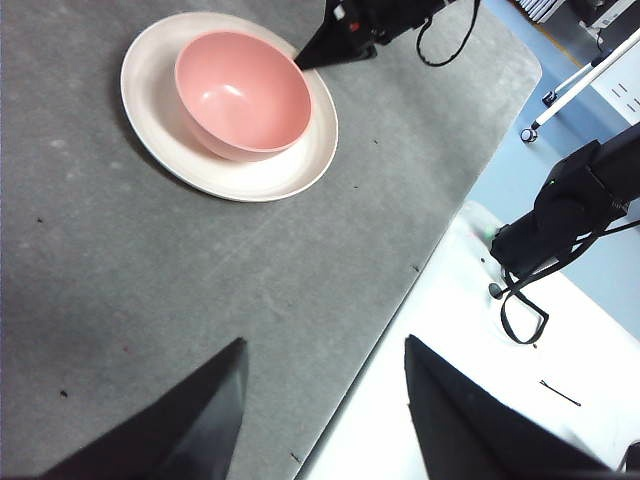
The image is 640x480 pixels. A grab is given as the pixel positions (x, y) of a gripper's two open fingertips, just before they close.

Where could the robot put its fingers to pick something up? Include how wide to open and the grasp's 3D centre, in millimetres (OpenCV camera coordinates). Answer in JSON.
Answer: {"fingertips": [[242, 115], [309, 158]], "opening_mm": 73, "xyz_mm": [-48, -98, 430]}

